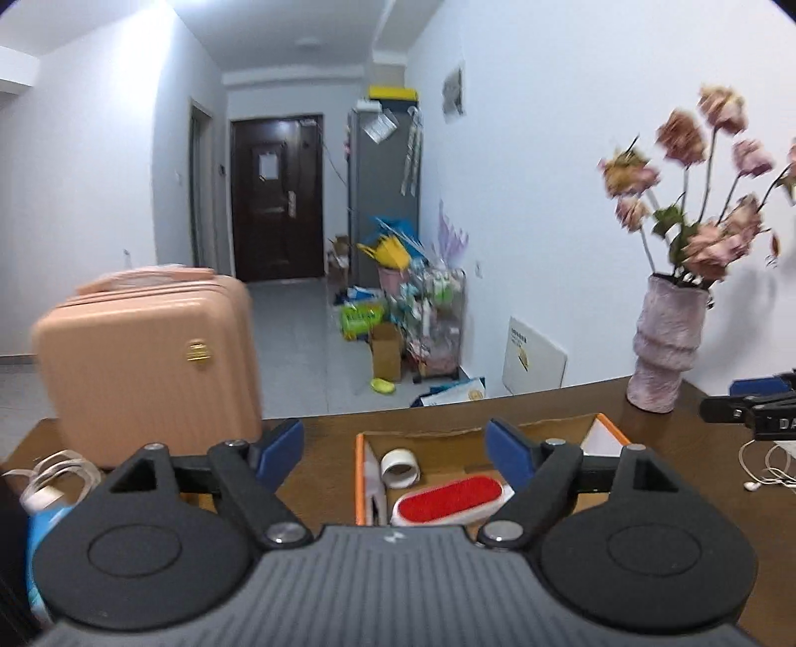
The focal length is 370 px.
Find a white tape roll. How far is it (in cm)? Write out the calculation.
Pixel: (399, 467)
Edges: (380, 471), (419, 467)
Size in pixels = sqrt((419 - 380)^2 + (471 - 467)^2) = 39 px
Actual size: about 4.7 cm
Depth = focal length * actual size / size in pixels = 370 * 4.7 / 39 = 44.6 cm
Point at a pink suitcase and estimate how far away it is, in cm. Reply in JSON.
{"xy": [149, 364], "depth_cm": 35.1}
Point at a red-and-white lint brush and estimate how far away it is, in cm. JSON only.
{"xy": [450, 500], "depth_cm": 37.2}
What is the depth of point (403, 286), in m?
2.47
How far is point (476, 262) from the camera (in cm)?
189.9
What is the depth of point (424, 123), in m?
2.56
